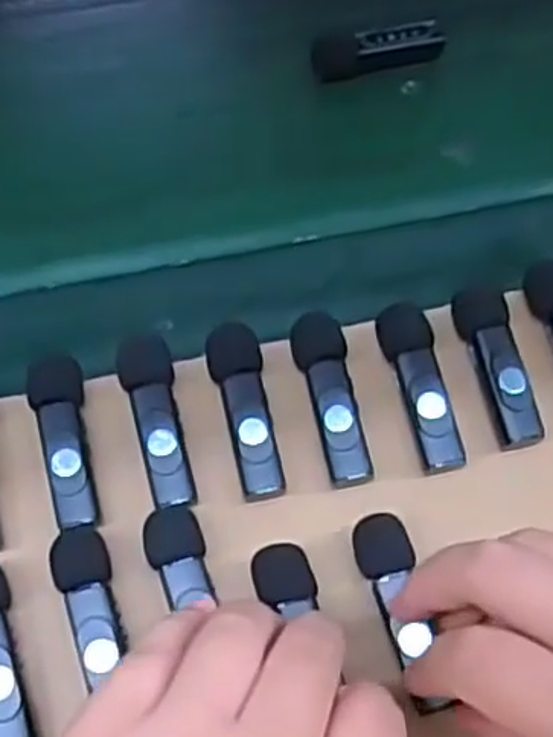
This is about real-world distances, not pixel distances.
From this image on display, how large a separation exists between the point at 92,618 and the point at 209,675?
78mm

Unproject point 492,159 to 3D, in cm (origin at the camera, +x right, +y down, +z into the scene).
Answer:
(9.9, -9.5, 42.2)

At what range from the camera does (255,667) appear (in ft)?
0.732

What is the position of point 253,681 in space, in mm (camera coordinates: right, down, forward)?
(-6, 79, 220)

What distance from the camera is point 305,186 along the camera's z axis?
43.2 centimetres

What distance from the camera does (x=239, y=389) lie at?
1.048 feet

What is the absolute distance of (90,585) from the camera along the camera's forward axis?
29.0 centimetres

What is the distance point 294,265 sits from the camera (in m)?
0.397

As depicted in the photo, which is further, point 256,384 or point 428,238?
point 428,238

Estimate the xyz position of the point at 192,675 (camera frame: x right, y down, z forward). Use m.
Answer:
(-0.021, 0.077, 0.220)

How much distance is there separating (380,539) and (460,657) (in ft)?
0.231

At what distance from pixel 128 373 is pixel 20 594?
86 millimetres

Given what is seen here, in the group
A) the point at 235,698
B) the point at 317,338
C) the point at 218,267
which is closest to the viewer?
the point at 235,698

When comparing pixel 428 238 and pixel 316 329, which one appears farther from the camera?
pixel 428 238

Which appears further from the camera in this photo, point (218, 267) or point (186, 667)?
point (218, 267)

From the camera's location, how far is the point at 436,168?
0.426m

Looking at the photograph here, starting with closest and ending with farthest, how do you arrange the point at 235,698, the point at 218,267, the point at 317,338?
1. the point at 235,698
2. the point at 317,338
3. the point at 218,267

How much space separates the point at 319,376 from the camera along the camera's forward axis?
1.072 ft

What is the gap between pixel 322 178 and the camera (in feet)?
1.422

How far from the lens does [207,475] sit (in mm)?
318

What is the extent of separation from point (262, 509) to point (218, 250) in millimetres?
139

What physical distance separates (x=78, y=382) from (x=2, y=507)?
0.052 metres

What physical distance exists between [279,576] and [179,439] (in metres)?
0.060
